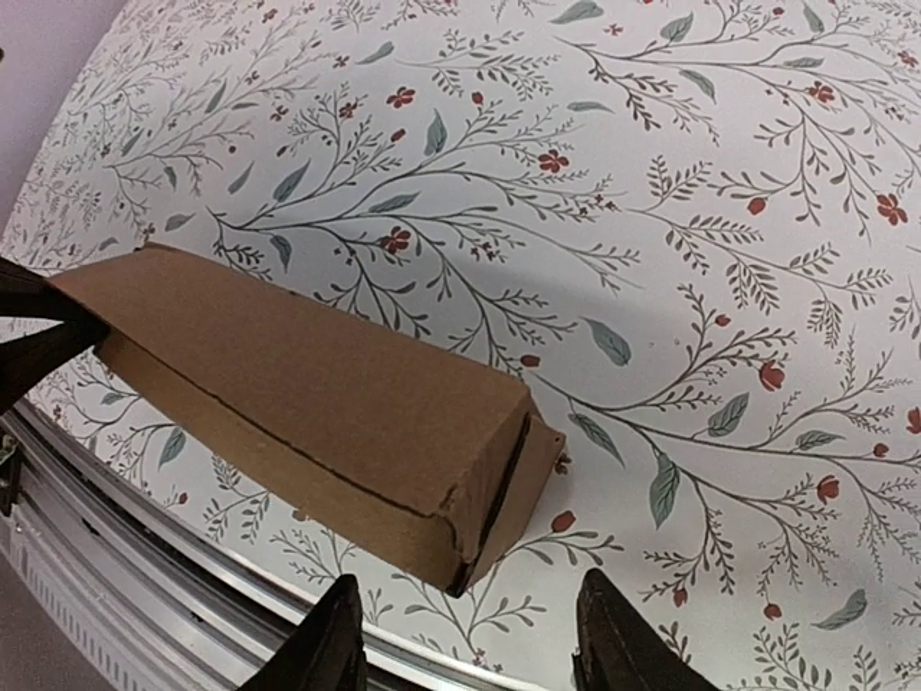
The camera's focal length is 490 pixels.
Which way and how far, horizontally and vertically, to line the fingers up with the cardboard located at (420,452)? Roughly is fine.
Left 9 millimeters, up 29 millimeters
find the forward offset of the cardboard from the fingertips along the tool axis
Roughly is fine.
12 millimeters
